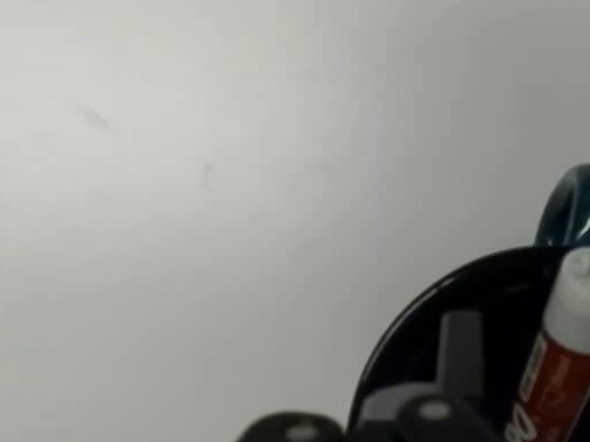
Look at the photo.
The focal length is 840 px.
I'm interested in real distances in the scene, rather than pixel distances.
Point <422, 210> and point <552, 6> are 89 mm apart.
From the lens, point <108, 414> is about 290 mm away.
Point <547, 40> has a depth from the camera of 294 mm.
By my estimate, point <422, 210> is 289 mm from the camera.
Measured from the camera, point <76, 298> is 297 mm away.
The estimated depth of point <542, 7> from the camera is 296 mm.
